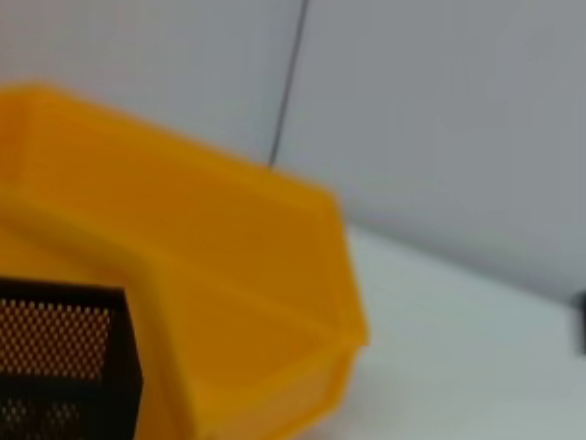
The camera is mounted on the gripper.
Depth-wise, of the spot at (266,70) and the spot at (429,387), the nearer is the spot at (429,387).
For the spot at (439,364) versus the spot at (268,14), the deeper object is the spot at (268,14).
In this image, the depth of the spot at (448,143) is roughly 86.0 centimeters.
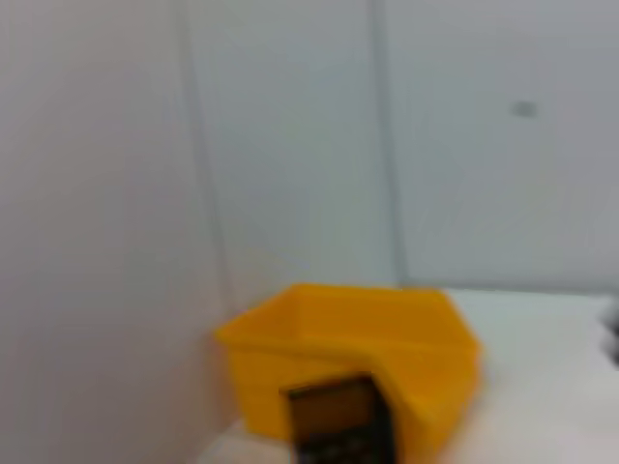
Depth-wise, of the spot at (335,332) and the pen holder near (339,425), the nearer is the pen holder near (339,425).
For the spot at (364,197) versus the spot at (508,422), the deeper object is the spot at (364,197).
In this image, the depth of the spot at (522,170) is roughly 83.1 centimeters.
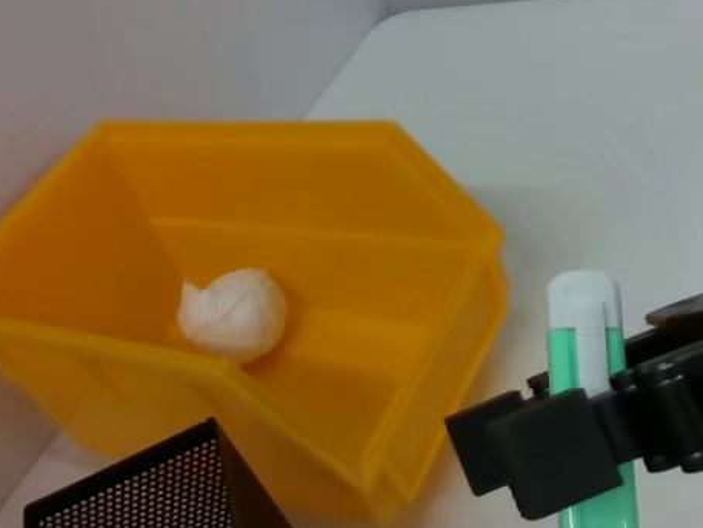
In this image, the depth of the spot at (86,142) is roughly 48.5 centimeters.
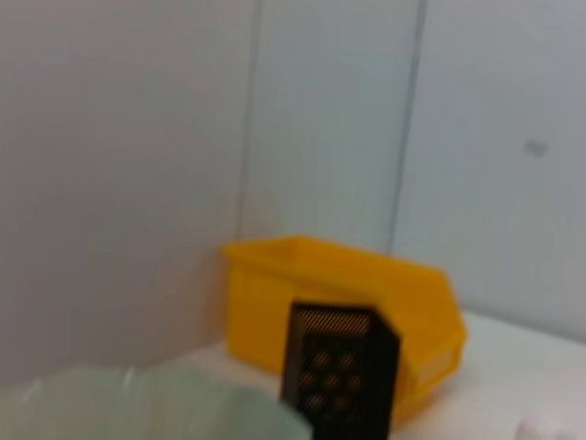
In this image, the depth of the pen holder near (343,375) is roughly 41.5 centimeters.
